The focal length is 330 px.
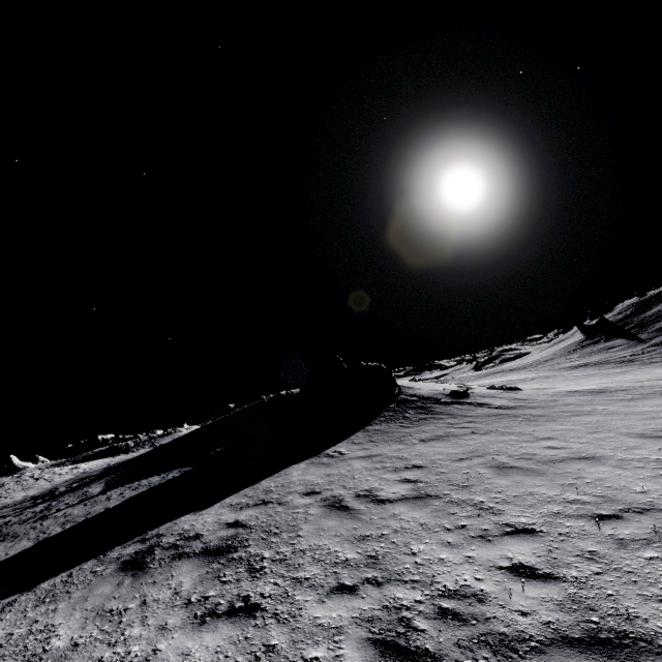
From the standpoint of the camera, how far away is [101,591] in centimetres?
575

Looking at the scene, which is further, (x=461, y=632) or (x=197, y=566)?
(x=197, y=566)

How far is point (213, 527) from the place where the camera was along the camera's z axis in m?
7.58

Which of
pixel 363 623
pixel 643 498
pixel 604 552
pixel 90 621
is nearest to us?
pixel 363 623

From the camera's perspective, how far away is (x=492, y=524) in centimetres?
540

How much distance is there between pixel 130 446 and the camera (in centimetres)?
5056

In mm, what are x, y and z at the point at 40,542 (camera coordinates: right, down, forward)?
(-8451, 6161, 9641)

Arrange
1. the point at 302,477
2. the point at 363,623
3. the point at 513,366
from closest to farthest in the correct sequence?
the point at 363,623, the point at 302,477, the point at 513,366

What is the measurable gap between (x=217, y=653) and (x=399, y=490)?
4.80 meters

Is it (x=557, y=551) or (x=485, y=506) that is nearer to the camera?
(x=557, y=551)

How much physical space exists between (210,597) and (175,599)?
0.62 metres

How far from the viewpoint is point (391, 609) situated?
3850mm

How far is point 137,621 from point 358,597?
320 cm

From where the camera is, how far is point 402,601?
13.0ft

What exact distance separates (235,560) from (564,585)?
16.2 feet

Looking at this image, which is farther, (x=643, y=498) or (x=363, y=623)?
(x=643, y=498)

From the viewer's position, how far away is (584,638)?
3047mm

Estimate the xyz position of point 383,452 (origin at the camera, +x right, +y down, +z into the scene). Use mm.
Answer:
(1770, 4119, 11219)

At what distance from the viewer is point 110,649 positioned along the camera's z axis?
164 inches

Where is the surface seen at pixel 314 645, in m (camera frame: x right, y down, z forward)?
(-0.17, 3.33, 3.50)

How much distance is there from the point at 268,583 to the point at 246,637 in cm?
102

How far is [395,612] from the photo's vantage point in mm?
3787

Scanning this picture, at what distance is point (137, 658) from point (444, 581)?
380 centimetres
